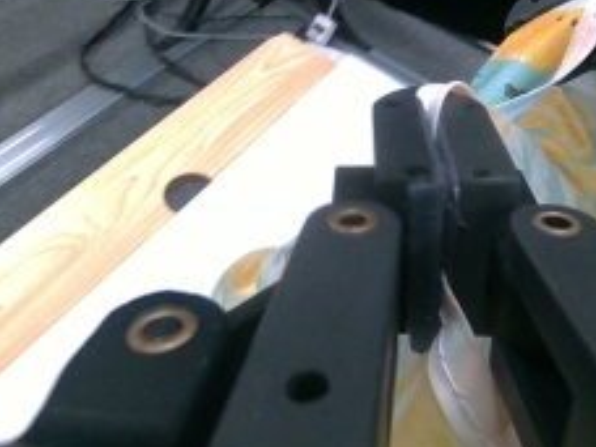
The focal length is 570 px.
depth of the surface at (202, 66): 59.6 in
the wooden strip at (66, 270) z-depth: 20.0 in
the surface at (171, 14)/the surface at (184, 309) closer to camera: the surface at (184, 309)
